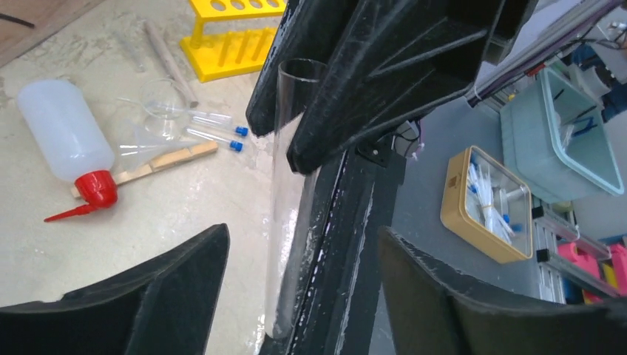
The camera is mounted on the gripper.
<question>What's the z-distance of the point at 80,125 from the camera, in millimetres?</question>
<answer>342 mm</answer>
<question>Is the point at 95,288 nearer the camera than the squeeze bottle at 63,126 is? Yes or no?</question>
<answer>Yes</answer>
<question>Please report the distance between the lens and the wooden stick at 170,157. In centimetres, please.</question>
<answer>41.1 cm</answer>
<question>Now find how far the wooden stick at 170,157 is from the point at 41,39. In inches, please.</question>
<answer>8.7 in</answer>
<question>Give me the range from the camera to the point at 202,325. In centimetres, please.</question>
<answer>11.4 cm</answer>
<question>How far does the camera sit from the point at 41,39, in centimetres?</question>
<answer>40.4 cm</answer>
